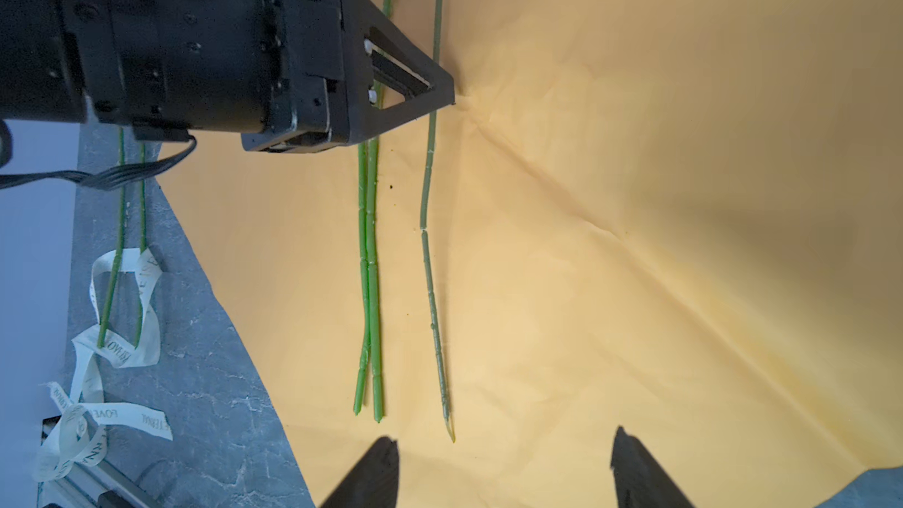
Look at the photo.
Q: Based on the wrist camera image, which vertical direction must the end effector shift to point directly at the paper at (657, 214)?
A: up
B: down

A

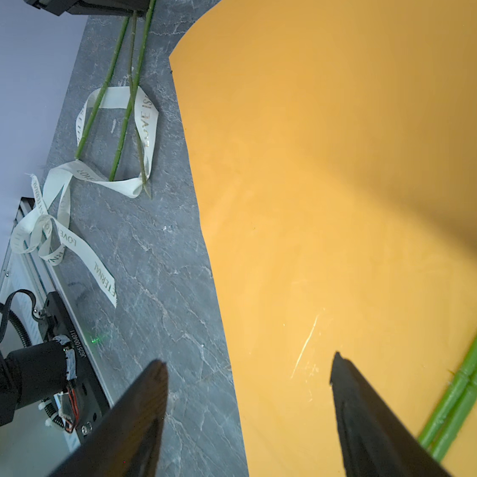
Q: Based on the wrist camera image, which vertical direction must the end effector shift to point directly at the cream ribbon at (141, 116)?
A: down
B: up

B

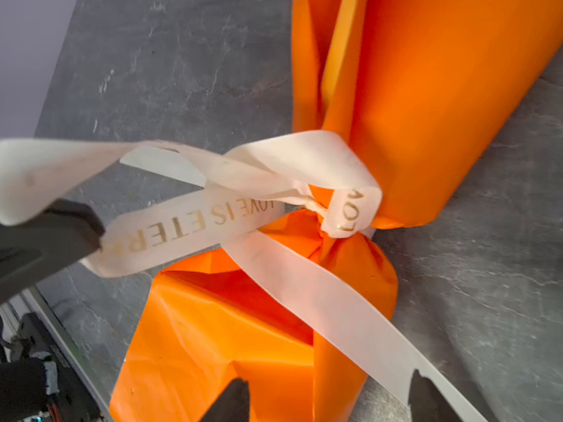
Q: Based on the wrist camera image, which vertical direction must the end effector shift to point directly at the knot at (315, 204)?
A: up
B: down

A

